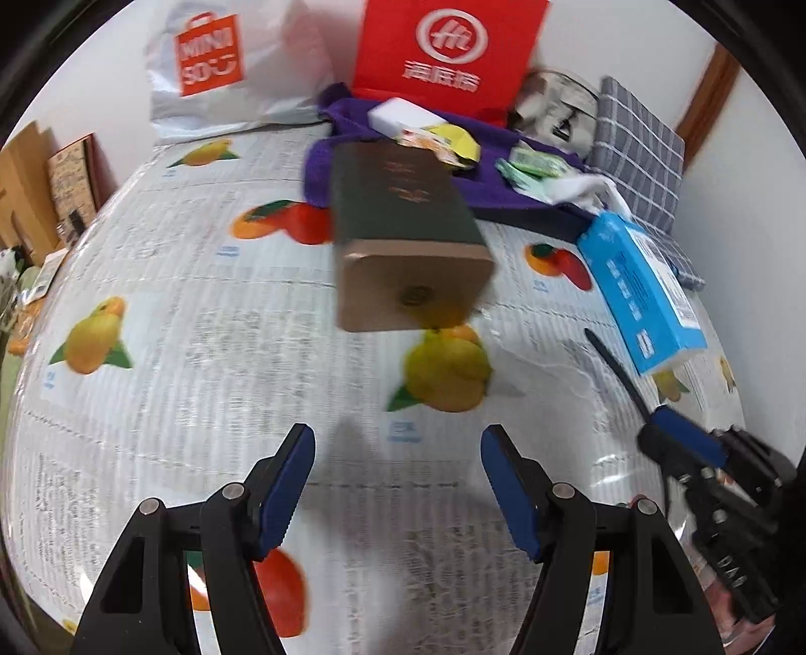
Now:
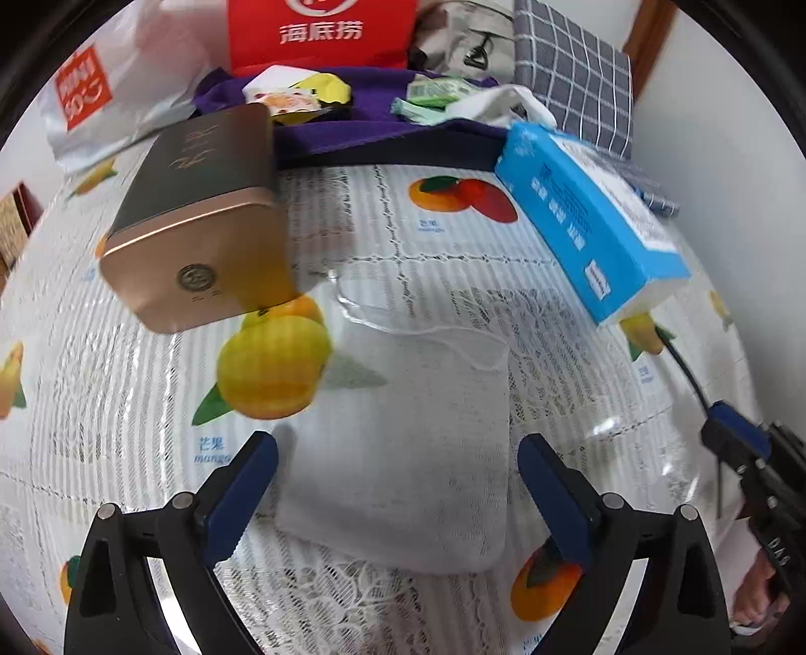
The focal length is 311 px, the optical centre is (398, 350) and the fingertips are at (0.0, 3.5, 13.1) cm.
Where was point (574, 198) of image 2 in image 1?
[638, 282]
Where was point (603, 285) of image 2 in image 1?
[649, 349]
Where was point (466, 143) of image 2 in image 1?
[563, 219]
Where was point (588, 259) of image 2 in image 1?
[640, 328]
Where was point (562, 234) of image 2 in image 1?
[625, 306]
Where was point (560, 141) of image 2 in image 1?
[632, 233]
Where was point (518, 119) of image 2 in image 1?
[601, 205]
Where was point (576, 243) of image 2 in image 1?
[634, 315]
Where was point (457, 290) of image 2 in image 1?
[560, 339]
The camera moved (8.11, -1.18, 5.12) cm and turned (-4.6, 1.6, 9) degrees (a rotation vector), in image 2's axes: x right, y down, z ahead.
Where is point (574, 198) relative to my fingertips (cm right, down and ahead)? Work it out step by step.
Match in image 1: (638, 282)
Lens distortion: too large to triangulate
Estimated depth ≈ 15.3 cm
Right of the camera ≈ 10.9 cm
Down from the camera ≈ -9.4 cm
From the fingertips = (right, down, depth) − fingertips = (10.9, -9.4, 15.3) − (0.0, 3.5, 13.1) = (10.9, -12.9, 2.2) cm
Is that point where the fingertips would close? no
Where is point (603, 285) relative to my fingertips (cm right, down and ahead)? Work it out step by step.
Match in image 1: (649, 349)
Lens distortion: too large to triangulate
Estimated depth ≈ 15.2 cm
Right of the camera ≈ 12.2 cm
Down from the camera ≈ -3.8 cm
From the fingertips = (right, down, depth) − fingertips = (12.2, -3.8, 15.2) − (0.0, 3.5, 13.1) = (12.2, -7.3, 2.1) cm
Is that point where the fingertips would close? no
